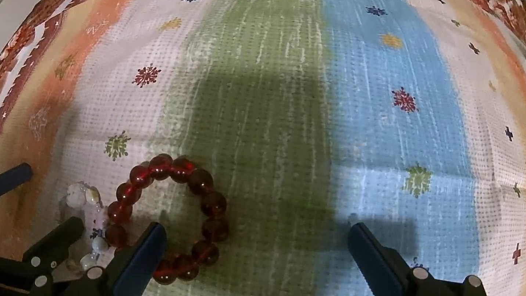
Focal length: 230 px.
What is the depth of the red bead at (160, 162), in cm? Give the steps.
Actual span ≈ 1.5 cm
Opposite edges: (157, 180), (162, 153)
Apparent span = √((162 − 157)² + (180 − 153)²) = 27 px
Depth = focal length × actual span ÷ apparent span = 230 × 1.5 ÷ 27 = 12.8 cm
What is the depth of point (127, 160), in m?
0.12
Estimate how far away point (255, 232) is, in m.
0.11
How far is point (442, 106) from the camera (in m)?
0.13
